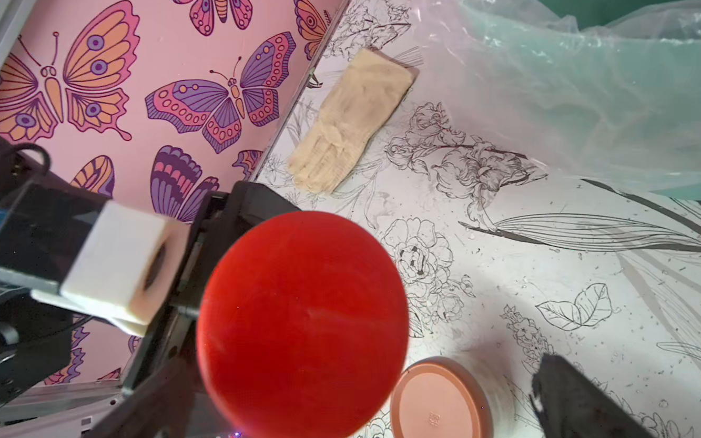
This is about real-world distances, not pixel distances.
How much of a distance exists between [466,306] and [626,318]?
0.148 meters

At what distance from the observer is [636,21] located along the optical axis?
0.138 meters

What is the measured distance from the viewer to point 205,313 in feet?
0.329

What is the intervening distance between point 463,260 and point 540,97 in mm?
269

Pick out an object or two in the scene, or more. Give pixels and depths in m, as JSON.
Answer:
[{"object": "round red screw lid", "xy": [304, 333], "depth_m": 0.104}]

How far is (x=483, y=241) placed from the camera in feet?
1.361

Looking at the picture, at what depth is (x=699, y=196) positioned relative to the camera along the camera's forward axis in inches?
11.45

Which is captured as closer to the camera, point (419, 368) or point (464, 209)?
point (419, 368)

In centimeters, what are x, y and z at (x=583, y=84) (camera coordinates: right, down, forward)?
(11.3, -6.1, 16.1)

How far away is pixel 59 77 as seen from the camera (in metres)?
0.494

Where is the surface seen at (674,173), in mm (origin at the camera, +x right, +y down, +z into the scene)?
(197, -26, 206)

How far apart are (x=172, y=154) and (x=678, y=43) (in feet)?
2.249

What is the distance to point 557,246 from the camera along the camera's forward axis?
1.212 ft

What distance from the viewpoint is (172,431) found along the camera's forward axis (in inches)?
3.73

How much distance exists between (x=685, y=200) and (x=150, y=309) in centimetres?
42.6

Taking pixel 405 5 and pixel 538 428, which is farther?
pixel 405 5

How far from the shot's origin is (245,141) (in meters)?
0.726

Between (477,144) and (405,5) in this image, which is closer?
(477,144)
